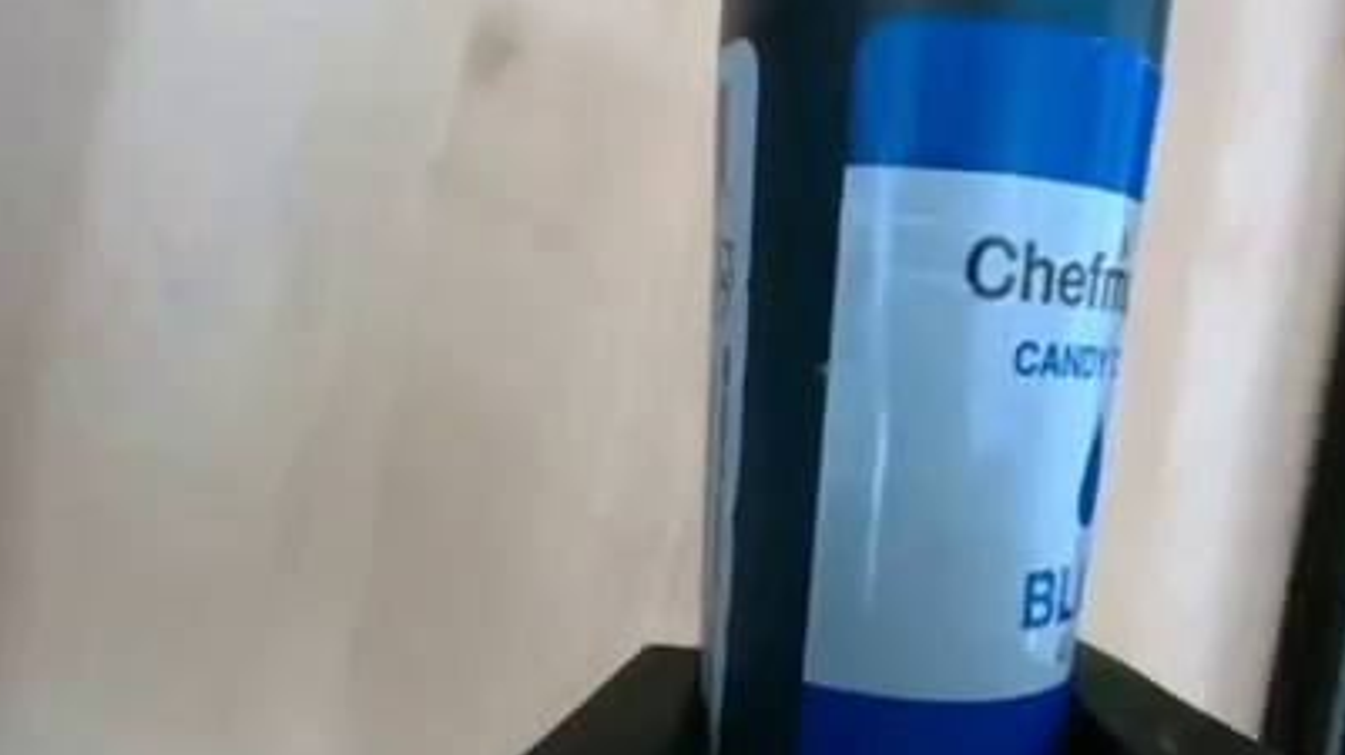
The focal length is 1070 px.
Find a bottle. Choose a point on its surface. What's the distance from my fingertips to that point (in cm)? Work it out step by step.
Where the fingertips would meet: at (864, 668), depth: about 10.9 cm
Bottle: at (944, 15), depth: about 6.9 cm
Ahead = object depth - fingertip depth = 6.9 - 10.9 = -4.0 cm
Right of the fingertips: about 0.1 cm
Down from the fingertips: about -4.9 cm
Distance = sqrt(ahead^2 + right^2 + down^2) = sqrt((-4.0)^2 + 0.1^2 + (-4.9)^2) = 6.3 cm
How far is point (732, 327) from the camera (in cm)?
7.9
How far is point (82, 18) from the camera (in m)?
0.143
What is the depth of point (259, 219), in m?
0.157
